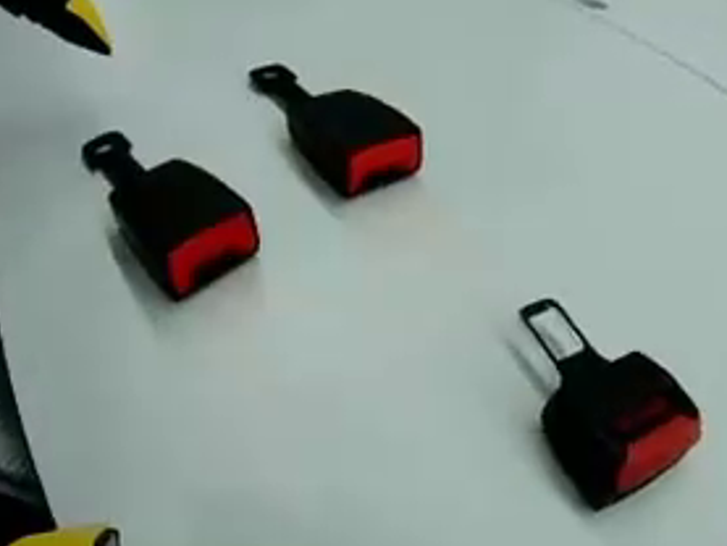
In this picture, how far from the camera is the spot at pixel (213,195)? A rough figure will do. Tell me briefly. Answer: Around 25 centimetres.
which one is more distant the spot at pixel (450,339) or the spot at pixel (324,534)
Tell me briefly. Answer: The spot at pixel (450,339) is deeper.
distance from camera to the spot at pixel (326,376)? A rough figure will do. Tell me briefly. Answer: Close to 22 centimetres.
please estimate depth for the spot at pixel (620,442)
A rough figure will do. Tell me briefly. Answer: Somewhere near 17 centimetres.
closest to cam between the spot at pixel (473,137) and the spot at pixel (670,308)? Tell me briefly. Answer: Going with the spot at pixel (670,308).
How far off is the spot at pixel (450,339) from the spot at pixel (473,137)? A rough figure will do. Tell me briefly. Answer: About 16 centimetres apart.
